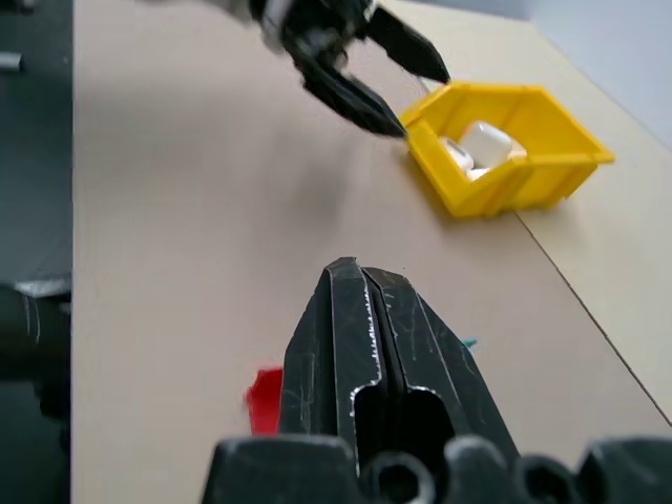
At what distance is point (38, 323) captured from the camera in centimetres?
42.7

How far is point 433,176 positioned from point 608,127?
41.4 centimetres

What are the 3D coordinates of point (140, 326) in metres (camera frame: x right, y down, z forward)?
(-0.115, 0.045, 0.247)

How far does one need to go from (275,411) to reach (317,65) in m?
0.208

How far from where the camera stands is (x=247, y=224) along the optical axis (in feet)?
1.036

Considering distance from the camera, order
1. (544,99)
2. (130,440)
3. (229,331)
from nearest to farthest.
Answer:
1. (130,440)
2. (229,331)
3. (544,99)

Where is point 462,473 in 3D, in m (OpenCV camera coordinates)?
(0.016, 0.027, 0.049)

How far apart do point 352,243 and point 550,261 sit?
0.197m

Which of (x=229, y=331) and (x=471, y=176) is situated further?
(x=471, y=176)

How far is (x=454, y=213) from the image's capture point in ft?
1.184

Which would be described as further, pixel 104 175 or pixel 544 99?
pixel 544 99

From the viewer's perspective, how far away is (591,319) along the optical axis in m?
0.349

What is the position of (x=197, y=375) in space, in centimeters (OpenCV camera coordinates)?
(-7.7, 7.1, 23.7)

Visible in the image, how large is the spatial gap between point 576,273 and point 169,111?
0.403 metres

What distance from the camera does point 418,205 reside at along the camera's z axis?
1.255 ft

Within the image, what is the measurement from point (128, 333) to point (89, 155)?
157 mm

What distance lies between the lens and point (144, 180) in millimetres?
317

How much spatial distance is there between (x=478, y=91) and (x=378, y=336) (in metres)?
0.402

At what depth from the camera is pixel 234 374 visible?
0.797 feet

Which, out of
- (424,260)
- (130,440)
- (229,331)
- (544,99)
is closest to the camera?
(130,440)

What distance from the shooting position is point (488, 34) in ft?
2.432

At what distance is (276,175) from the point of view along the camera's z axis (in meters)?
0.357

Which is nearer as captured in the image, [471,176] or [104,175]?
[104,175]
